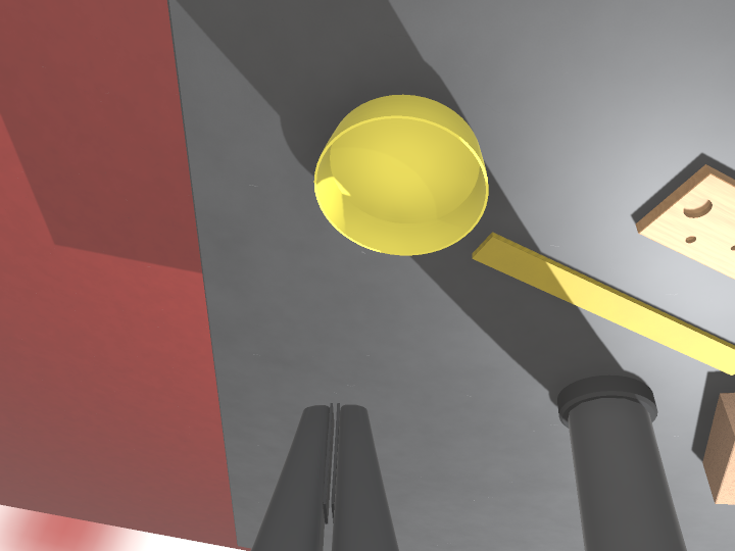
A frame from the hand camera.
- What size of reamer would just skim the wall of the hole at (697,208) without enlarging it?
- 1.7 cm
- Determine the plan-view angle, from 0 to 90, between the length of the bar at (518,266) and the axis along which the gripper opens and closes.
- 26 deg
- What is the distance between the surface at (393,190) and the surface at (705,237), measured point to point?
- 21.4 cm
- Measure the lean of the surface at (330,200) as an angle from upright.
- 7 deg
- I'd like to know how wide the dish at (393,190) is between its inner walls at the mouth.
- 10.8 cm
